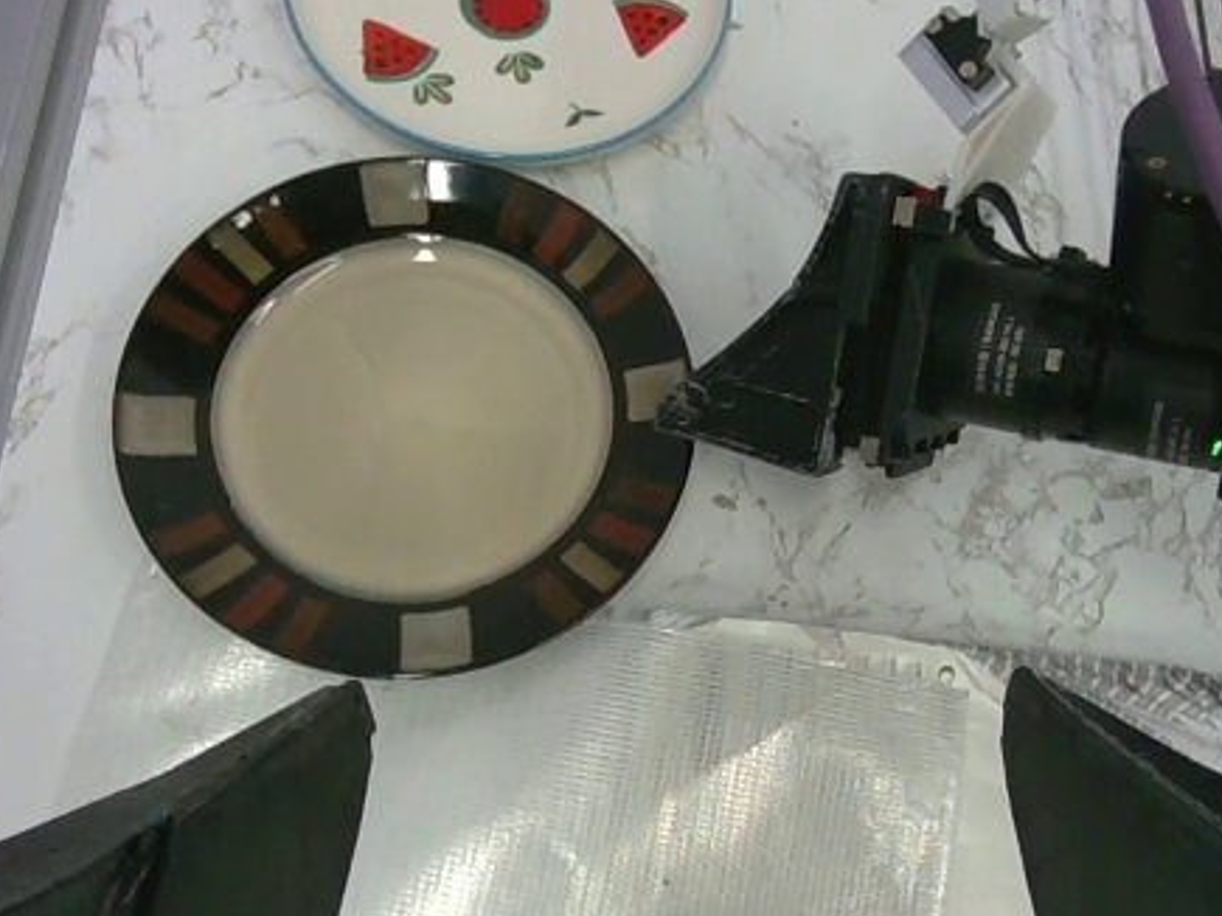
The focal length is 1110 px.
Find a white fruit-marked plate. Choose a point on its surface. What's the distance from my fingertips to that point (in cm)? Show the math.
Where the fingertips would meet: at (681, 698), depth ≈ 14.9 cm
White fruit-marked plate: at (498, 21), depth ≈ 51.5 cm
Forward = object depth - fingertip depth = 51.5 - 14.9 = 36.6 cm
Right of the fingertips ≈ -9.0 cm
Down from the fingertips ≈ -27.2 cm
Total distance = √(forward² + right² + down²) = √(36.6² + (-9.0)² + (-27.2)²) = 46.5 cm
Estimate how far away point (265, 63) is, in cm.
50.0
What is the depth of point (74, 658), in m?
0.412
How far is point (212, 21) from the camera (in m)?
0.503
